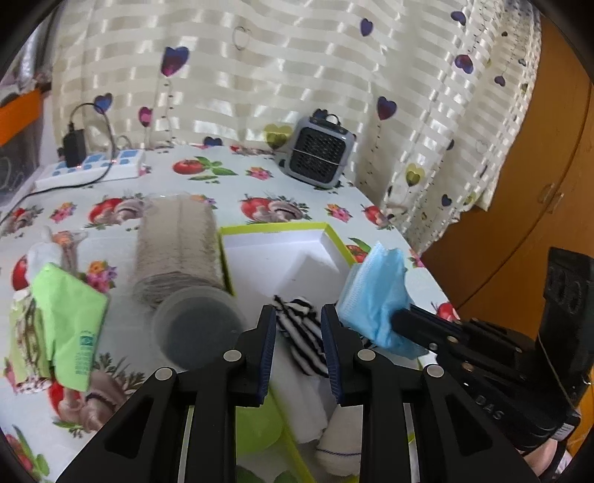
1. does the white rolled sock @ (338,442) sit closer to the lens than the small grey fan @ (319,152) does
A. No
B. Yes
B
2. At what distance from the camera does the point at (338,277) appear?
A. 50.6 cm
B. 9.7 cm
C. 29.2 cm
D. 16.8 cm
C
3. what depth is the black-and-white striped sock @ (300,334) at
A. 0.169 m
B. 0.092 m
A
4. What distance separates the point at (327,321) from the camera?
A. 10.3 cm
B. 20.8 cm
A
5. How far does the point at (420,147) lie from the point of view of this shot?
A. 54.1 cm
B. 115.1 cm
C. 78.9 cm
A
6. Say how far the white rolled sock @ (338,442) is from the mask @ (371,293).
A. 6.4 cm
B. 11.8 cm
B
